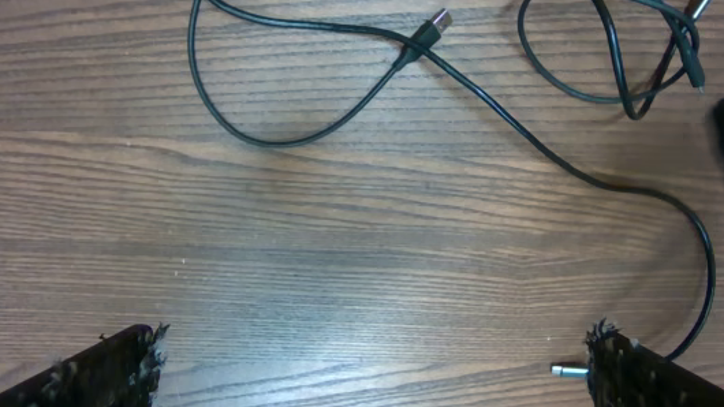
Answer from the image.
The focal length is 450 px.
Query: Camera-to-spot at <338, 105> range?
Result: 30.6 cm
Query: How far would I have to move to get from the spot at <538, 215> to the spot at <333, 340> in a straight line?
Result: 18.3 cm
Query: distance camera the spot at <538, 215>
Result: 33.3 cm
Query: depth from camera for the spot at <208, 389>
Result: 34.2 cm
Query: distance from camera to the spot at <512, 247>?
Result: 33.6 cm
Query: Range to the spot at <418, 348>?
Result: 34.7 cm
